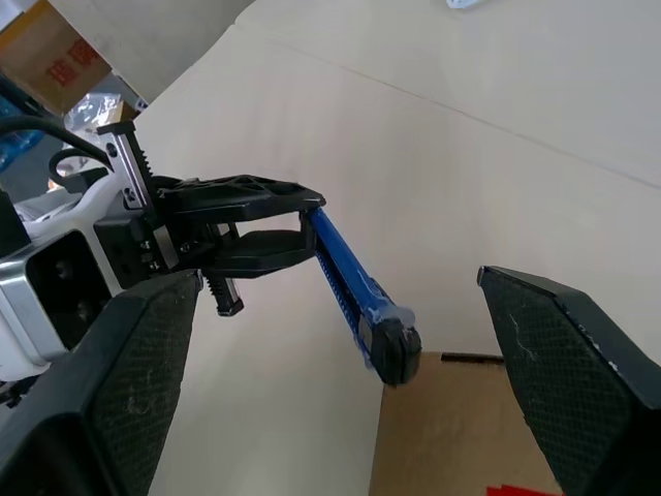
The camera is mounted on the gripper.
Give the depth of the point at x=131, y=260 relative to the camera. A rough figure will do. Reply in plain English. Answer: Roughly 17 cm.
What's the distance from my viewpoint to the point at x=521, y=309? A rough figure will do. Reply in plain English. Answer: Roughly 8 cm from the viewpoint.
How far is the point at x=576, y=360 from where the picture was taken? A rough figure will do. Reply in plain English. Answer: About 6 cm from the camera.
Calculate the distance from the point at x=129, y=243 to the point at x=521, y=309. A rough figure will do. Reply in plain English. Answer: It comes to 15 cm.
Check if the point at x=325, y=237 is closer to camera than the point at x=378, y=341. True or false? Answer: false
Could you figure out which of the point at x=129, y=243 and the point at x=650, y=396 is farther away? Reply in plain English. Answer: The point at x=129, y=243 sits farther back.
